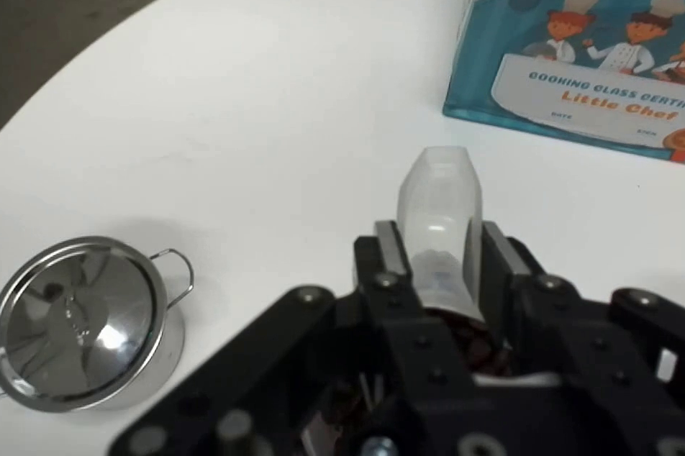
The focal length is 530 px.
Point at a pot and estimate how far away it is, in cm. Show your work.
Position in the image: (81, 345)
Endpoints: (65, 411), (92, 237)
Apparent size = √((92 − 65)² + (411 − 237)²) = 176 px
True size ≈ 9.7 cm
Depth = focal length × true size / apparent size = 530 × 9.7 / 176 = 29.2 cm
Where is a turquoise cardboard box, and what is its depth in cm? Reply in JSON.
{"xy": [628, 59], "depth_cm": 33.9}
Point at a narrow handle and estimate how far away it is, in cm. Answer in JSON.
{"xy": [168, 252], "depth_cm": 38.6}
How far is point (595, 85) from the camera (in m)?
0.366
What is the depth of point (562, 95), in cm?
38.1
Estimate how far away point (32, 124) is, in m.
0.432
